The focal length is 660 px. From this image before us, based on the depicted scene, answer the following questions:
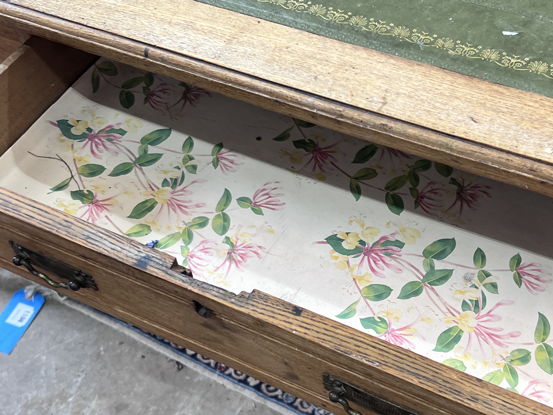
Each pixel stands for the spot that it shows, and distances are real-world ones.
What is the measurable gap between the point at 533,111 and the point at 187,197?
17.3 inches

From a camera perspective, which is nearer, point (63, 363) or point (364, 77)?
point (364, 77)

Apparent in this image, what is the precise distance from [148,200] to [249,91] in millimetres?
268

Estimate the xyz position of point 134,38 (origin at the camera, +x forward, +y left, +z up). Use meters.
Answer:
(0.68, 0.14, 0.17)

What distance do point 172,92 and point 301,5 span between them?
1.13ft

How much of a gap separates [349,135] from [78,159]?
0.35 meters

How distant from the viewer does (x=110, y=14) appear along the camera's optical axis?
2.31ft

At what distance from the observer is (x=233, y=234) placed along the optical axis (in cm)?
80

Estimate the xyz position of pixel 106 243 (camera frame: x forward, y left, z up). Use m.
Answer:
(0.65, 0.16, -0.03)

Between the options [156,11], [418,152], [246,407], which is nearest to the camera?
[418,152]

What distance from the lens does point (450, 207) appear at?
813 millimetres

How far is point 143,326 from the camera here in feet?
2.52

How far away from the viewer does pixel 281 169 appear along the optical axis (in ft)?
2.87

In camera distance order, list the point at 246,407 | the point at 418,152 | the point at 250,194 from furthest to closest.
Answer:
1. the point at 246,407
2. the point at 250,194
3. the point at 418,152

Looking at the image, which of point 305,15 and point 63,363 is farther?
point 63,363

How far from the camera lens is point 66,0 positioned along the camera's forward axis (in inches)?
28.7

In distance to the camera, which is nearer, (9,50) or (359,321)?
(359,321)

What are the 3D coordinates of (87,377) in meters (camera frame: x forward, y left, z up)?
(1.18, 0.33, -0.30)

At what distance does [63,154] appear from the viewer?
0.88m

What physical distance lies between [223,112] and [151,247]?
0.34 meters

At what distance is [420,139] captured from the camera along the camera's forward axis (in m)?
0.58

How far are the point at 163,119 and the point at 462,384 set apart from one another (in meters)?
0.58

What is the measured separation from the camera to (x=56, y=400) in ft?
3.79
